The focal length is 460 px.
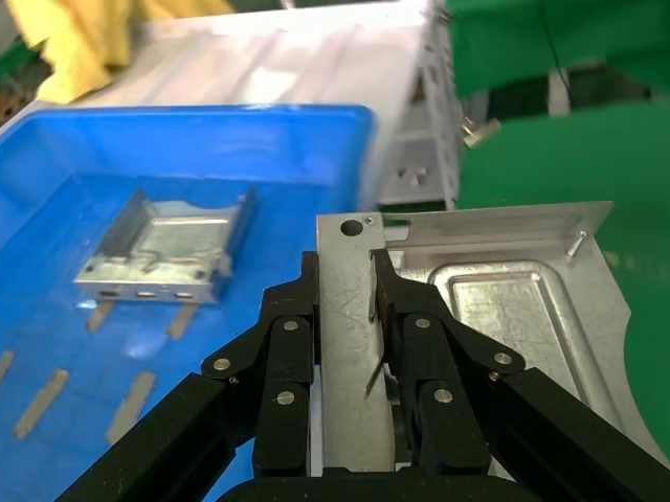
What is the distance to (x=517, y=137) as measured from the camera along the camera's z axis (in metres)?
0.84

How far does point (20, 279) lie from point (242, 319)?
0.23 meters

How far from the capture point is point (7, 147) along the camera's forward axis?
43.3 centimetres

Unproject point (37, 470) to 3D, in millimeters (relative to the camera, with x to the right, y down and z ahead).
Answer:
(-185, 136, 270)

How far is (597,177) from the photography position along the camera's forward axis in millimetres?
699

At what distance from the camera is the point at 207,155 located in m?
0.43

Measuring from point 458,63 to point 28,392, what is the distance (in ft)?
5.47

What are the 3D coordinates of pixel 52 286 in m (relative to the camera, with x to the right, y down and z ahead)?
(-0.244, 0.030, 0.379)

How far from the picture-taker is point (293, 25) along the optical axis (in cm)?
66.4

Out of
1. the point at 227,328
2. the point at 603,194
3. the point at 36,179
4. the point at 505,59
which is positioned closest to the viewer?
the point at 227,328

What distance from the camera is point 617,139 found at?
74.4 cm

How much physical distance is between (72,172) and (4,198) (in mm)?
80

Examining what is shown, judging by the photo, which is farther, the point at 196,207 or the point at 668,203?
the point at 668,203

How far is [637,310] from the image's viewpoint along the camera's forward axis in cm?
53.2

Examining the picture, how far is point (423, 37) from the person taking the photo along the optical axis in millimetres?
565

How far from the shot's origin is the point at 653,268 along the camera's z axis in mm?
563

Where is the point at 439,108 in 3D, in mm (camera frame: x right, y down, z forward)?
(165, -229, 739)

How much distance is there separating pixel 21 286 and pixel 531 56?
160.4cm

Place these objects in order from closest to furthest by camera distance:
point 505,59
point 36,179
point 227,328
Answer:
point 227,328, point 36,179, point 505,59

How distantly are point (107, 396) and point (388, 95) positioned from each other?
0.38 m

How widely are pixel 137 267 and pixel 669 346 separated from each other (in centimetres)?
53.4

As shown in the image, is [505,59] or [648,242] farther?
[505,59]

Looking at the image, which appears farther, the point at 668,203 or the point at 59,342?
the point at 668,203
